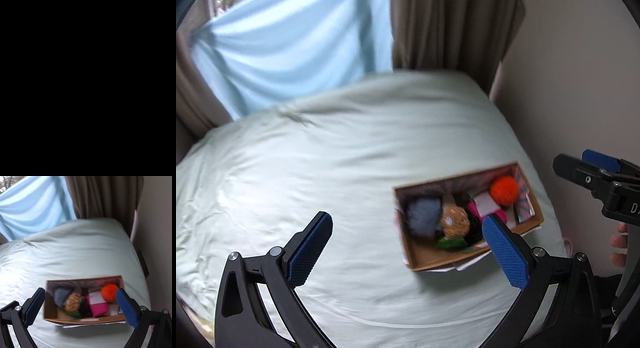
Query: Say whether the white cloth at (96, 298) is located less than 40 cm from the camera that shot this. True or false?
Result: True.
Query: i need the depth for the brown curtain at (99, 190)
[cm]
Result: About 54.6 cm.
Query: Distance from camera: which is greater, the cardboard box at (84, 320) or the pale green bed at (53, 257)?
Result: The pale green bed.
